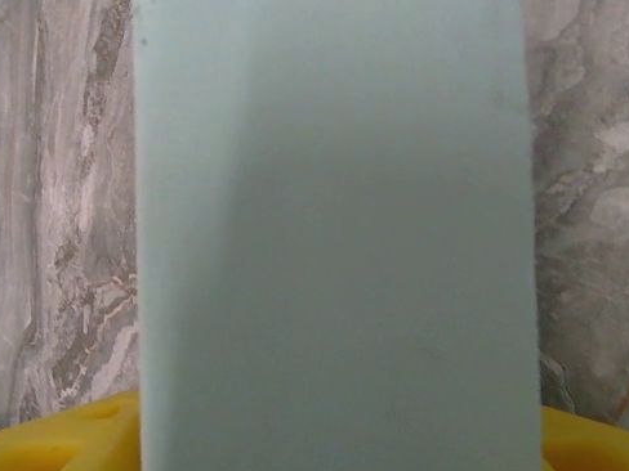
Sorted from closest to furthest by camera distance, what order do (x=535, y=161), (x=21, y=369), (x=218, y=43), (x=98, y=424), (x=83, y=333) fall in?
(x=218, y=43), (x=98, y=424), (x=535, y=161), (x=83, y=333), (x=21, y=369)

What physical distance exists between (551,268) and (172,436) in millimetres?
87

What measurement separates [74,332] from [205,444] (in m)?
0.253

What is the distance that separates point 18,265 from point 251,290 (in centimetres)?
33.8

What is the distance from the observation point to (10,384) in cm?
34.8

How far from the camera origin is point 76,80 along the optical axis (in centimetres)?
26.6

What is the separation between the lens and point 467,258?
0.055 m

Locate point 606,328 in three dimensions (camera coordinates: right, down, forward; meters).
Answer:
(0.058, 0.019, 0.103)

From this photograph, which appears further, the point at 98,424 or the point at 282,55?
the point at 98,424

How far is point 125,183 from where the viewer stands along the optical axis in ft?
0.761

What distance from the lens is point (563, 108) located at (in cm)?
10.7

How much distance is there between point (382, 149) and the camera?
0.054m

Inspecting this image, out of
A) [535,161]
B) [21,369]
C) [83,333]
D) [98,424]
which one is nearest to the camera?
[98,424]

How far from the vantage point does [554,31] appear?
0.108m

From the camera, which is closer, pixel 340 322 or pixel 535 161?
pixel 340 322

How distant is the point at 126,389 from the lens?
0.236m

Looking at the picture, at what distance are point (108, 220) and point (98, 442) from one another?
0.192 meters

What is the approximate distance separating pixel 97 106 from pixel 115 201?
0.052 m

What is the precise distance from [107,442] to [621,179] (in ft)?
0.335

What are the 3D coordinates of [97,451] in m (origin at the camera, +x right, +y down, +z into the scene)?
(-0.029, 0.029, 0.067)

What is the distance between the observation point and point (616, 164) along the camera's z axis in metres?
0.101

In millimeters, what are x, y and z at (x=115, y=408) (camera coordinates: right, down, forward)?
(-32, 28, 80)

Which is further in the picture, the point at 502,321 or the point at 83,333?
the point at 83,333
